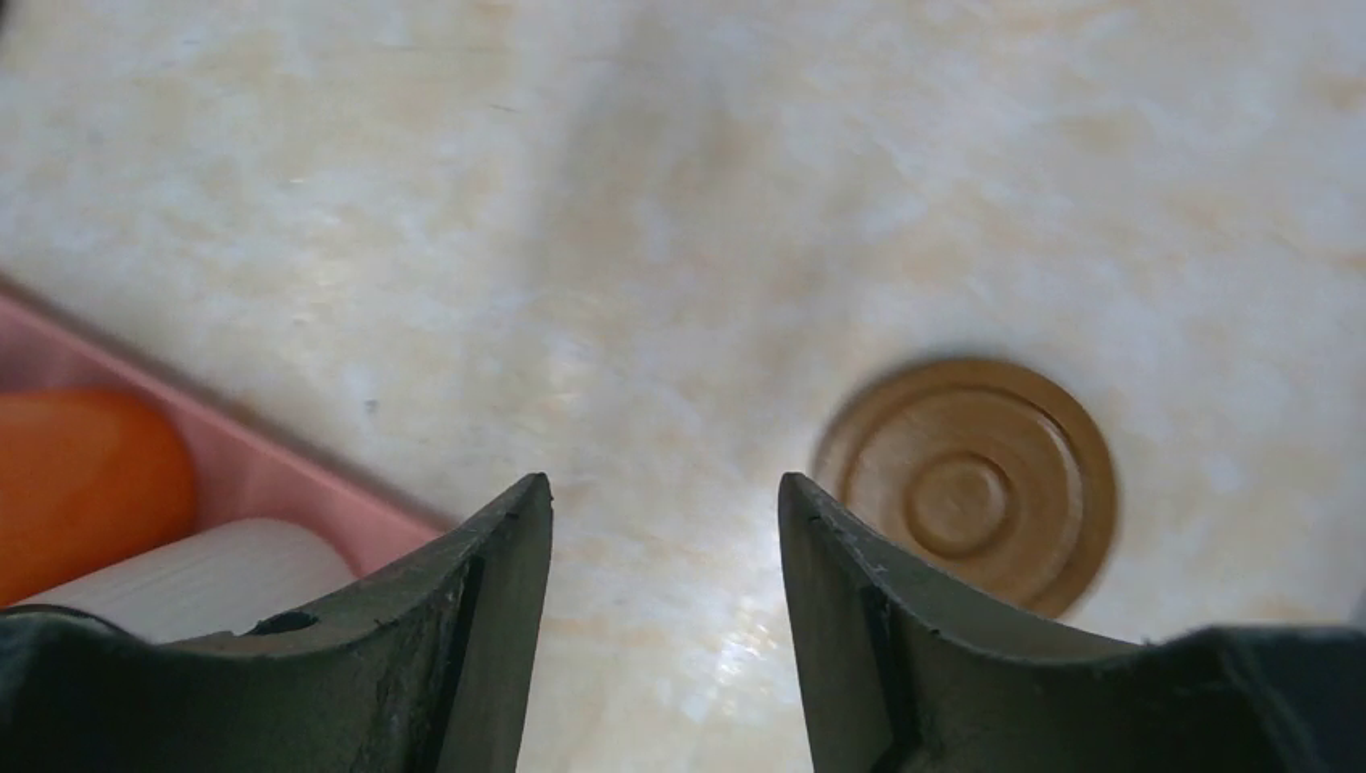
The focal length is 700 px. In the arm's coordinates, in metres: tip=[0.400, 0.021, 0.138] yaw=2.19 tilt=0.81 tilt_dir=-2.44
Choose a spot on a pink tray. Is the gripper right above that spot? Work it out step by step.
Pink tray: pixel (258, 479)
Where the gripper would land: (698, 423)
Offset right in the image ≈ -0.181 m
Offset up in the image ≈ -0.025 m
Image right, in the arm's axes = (cos(yaw), sin(yaw)) = (cos(2.19), sin(2.19)) = (-0.580, 0.814)
Image up, in the arm's axes = (-sin(yaw), cos(yaw)) = (-0.814, -0.580)
Move = offset right × image right + offset up × image up = -0.181 × (-0.580, 0.814) + (-0.025) × (-0.814, -0.580) = (0.125, -0.133) m
Goal = tip + move = (0.400, 0.021) + (0.125, -0.133) = (0.525, -0.112) m
Distance to move = √(0.125² + (-0.133)²) = 0.183 m
Lined up (within 0.02 m)? 0.183 ≥ 0.02, so no
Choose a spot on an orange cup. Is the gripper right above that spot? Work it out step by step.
Orange cup: pixel (97, 467)
Where the gripper would land: (698, 423)
Offset right in the image ≈ -0.212 m
Offset up in the image ≈ -0.013 m
Image right, in the arm's axes = (cos(yaw), sin(yaw)) = (cos(2.19), sin(2.19)) = (-0.580, 0.814)
Image up, in the arm's axes = (-sin(yaw), cos(yaw)) = (-0.814, -0.580)
Move = offset right × image right + offset up × image up = -0.212 × (-0.580, 0.814) + (-0.013) × (-0.814, -0.580) = (0.134, -0.165) m
Goal = tip + move = (0.400, 0.021) + (0.134, -0.165) = (0.534, -0.144) m
Distance to move = √(0.134² + (-0.165)²) = 0.213 m
Lined up (within 0.02 m)? 0.213 ≥ 0.02, so no
